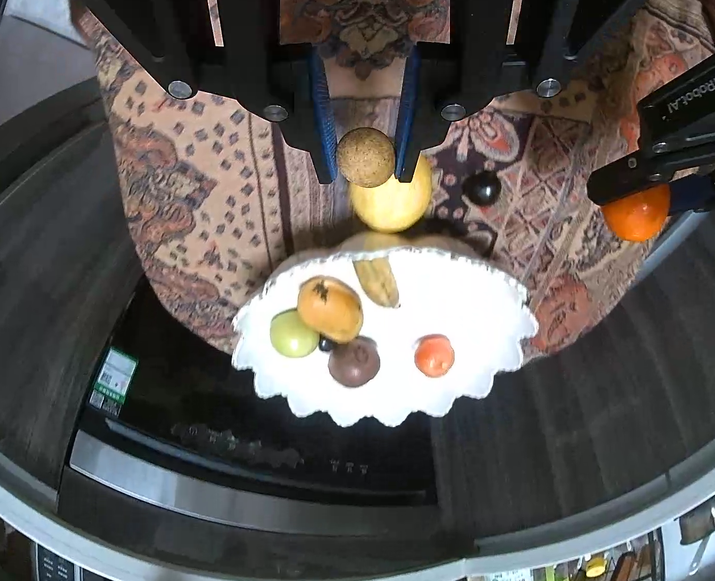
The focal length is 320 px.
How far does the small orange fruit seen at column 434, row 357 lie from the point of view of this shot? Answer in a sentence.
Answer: I'd say 13.3 in.
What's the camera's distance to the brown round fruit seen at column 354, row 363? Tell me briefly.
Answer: Looks like 12.8 in.
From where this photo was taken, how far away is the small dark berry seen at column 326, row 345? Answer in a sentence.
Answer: That's 12.9 in.
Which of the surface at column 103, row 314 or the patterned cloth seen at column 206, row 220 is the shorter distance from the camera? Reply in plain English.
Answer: The patterned cloth seen at column 206, row 220, by the look of it.
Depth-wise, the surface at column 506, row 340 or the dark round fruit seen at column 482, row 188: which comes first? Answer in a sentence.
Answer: The dark round fruit seen at column 482, row 188 is the nearer one.
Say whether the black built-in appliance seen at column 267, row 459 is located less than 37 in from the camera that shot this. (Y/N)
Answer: Y
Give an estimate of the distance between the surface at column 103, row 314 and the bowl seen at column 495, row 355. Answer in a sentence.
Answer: It comes to 19.9 in.
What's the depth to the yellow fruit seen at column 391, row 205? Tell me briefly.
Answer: Close to 7.5 in.
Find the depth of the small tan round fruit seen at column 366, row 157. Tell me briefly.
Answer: Roughly 4.0 in.
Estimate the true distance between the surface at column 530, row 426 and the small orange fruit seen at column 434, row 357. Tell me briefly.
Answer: Looks like 12.3 in.
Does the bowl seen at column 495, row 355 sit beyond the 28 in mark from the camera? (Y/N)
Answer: N
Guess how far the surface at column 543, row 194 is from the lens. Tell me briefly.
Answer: Roughly 9.1 in from the viewpoint.
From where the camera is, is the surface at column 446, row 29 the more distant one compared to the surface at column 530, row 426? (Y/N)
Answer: N
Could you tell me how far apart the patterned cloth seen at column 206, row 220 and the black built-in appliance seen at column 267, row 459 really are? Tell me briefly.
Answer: 12.8 in or so.
